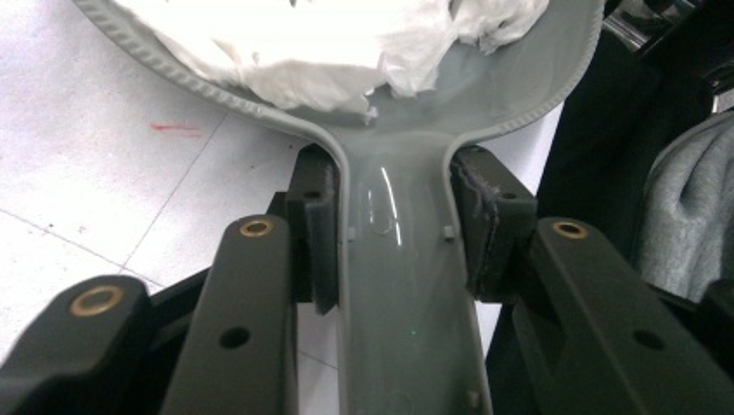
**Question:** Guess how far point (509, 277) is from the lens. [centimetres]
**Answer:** 8.4 cm.

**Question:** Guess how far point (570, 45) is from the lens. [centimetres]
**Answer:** 12.0 cm.

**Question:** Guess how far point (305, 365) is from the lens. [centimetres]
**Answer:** 10.3 cm.

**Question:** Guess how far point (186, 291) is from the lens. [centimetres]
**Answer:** 7.0 cm.

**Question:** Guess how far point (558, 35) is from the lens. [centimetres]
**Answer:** 12.5 cm.

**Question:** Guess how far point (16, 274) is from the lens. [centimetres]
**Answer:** 9.0 cm.

